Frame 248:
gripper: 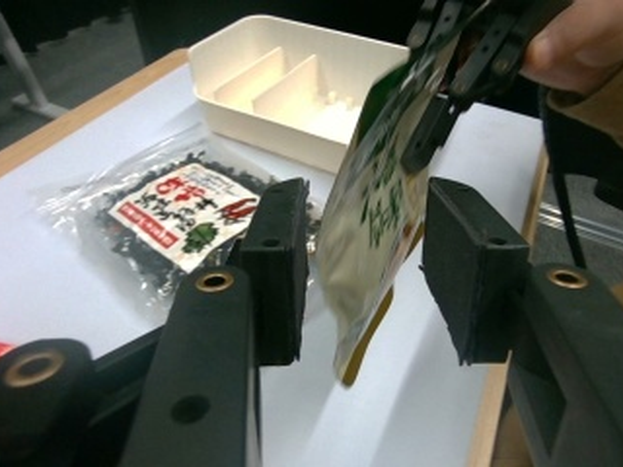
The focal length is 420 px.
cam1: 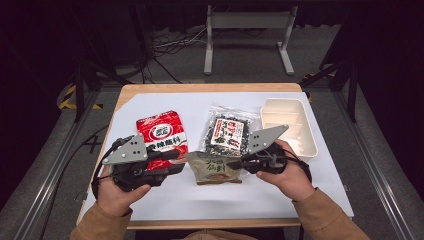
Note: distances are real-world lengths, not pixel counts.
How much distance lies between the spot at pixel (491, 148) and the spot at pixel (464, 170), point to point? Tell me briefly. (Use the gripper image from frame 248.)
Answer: Best guess: 58 millimeters.
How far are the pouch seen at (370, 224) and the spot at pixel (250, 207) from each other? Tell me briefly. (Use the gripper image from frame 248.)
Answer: Somewhere around 202 millimeters.
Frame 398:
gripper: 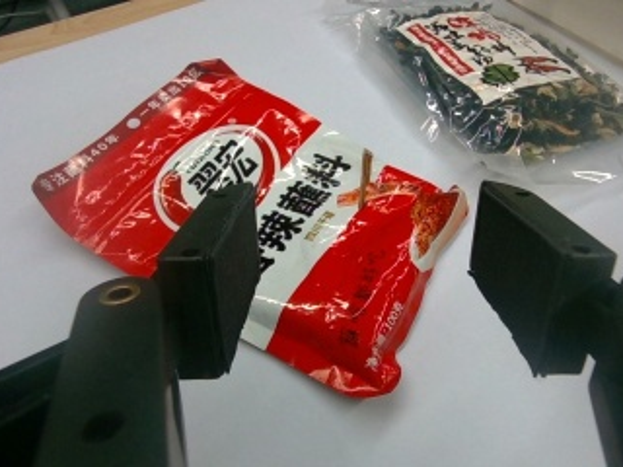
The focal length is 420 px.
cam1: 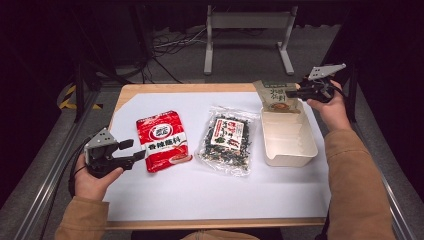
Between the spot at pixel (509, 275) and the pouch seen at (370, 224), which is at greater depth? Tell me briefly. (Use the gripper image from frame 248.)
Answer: The pouch seen at (370, 224) is further.
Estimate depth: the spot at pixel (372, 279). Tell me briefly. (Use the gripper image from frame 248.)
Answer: Roughly 205 millimeters from the viewpoint.
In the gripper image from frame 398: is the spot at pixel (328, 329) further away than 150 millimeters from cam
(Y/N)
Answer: Y
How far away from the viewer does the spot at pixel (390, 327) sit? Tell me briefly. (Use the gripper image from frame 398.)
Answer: 200 millimeters.
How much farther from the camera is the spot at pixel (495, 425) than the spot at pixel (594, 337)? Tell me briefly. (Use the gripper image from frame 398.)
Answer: It's 117 millimeters farther away.
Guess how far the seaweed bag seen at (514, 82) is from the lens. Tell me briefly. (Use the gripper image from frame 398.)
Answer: Estimated at 296 millimeters.
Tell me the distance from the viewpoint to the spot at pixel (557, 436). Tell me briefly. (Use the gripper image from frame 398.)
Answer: About 188 millimeters from the camera.
